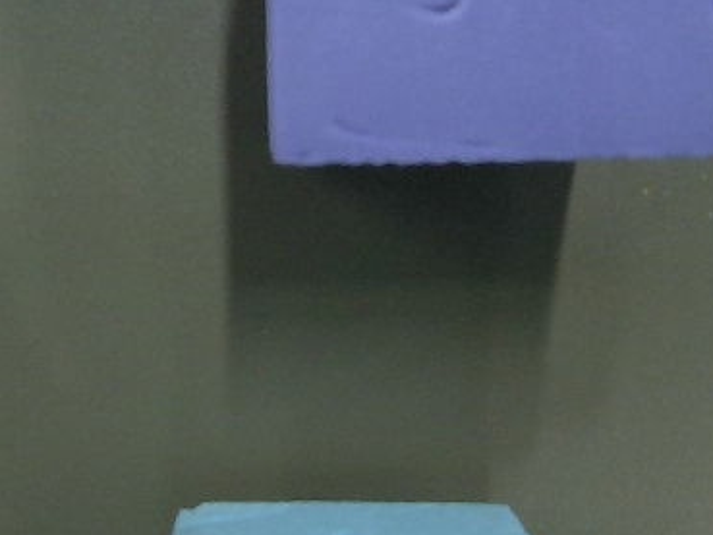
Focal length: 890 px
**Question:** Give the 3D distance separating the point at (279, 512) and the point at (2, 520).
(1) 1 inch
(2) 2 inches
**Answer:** 2

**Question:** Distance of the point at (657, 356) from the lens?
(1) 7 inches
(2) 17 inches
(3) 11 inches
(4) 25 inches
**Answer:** 1

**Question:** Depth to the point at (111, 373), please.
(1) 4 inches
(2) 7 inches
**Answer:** 2

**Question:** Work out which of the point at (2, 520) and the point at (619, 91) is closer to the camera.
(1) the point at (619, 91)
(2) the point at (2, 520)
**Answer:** 1

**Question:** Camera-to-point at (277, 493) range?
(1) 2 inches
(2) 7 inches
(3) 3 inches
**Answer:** 2

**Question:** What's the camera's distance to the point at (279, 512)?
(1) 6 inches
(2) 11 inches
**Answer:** 1

